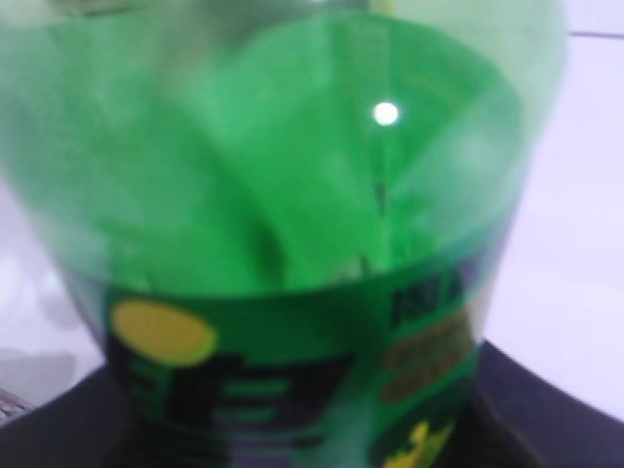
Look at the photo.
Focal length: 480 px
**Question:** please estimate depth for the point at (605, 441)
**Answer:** approx. 5.8 centimetres

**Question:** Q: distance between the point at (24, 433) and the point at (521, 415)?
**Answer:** approx. 6.5 centimetres

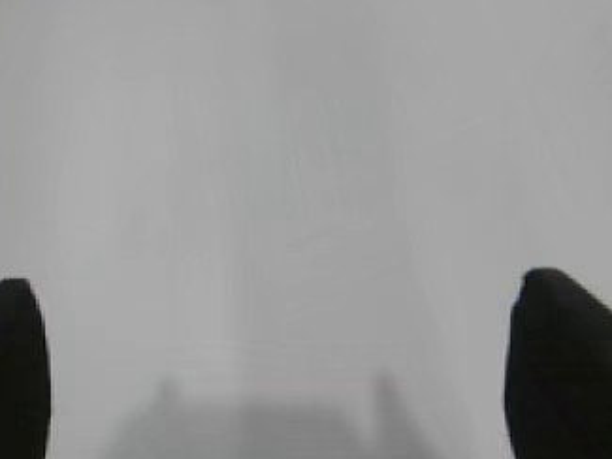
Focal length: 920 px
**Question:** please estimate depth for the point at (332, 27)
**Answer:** approx. 30.2 centimetres

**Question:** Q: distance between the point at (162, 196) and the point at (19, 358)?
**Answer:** approx. 16.2 centimetres

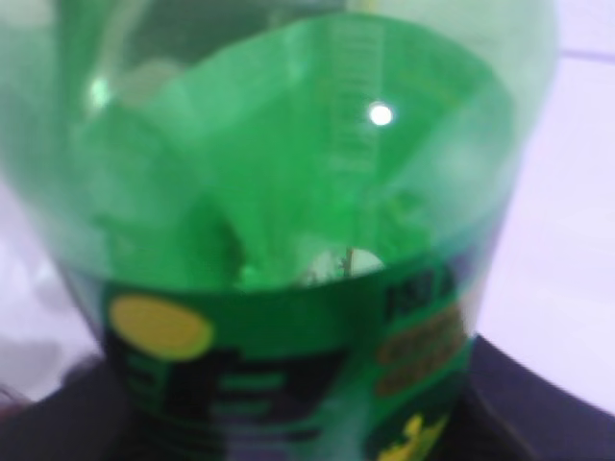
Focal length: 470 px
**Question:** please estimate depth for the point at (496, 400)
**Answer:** approx. 6.7 centimetres

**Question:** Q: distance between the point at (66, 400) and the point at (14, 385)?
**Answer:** approx. 16.0 centimetres

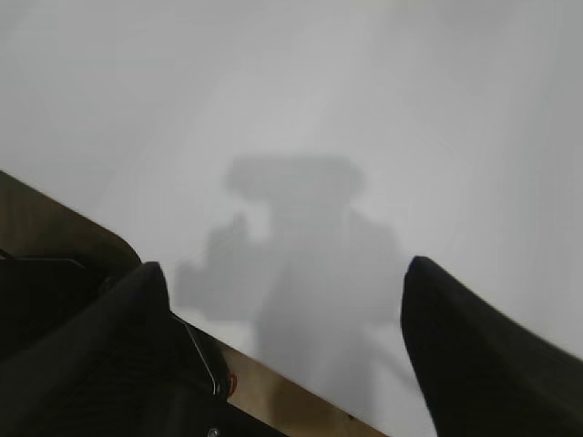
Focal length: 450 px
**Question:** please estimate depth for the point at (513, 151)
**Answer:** approx. 25.4 centimetres

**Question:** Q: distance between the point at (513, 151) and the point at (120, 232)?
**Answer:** approx. 22.1 centimetres

